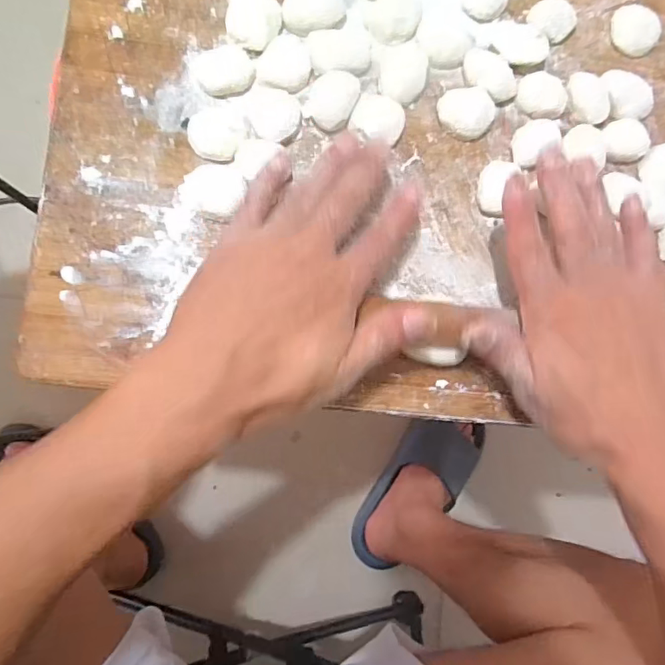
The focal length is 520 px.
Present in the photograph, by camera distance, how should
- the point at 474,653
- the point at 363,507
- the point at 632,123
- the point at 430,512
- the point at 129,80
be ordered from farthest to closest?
the point at 363,507 → the point at 430,512 → the point at 474,653 → the point at 632,123 → the point at 129,80

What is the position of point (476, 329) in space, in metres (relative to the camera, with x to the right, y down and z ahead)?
(0.079, -0.002, 0.286)

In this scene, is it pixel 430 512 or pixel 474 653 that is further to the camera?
pixel 430 512

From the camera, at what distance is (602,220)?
0.984 feet

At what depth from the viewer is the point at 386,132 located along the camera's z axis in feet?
1.122

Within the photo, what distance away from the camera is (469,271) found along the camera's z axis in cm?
34.8

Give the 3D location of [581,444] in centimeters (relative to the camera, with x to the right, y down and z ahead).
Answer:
(13.7, 6.2, 28.7)

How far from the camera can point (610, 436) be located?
281 millimetres

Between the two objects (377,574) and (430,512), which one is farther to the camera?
(377,574)

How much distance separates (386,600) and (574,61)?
0.715 m

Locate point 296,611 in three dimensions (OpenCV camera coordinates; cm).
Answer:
(-5.3, 40.6, 76.1)

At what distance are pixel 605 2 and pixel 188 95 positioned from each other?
0.308 metres

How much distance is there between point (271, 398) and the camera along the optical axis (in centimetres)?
25.5

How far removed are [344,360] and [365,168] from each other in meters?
0.115

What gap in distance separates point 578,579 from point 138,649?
0.357 m

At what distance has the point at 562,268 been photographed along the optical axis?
300mm

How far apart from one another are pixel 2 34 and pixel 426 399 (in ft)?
2.661

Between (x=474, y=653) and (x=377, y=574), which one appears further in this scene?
(x=377, y=574)

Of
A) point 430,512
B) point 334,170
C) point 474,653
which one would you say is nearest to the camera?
point 334,170

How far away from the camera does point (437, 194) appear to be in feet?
1.147

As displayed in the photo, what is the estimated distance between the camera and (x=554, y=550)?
49.7cm

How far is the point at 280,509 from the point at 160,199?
22.56 inches

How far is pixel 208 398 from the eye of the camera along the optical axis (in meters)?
0.245
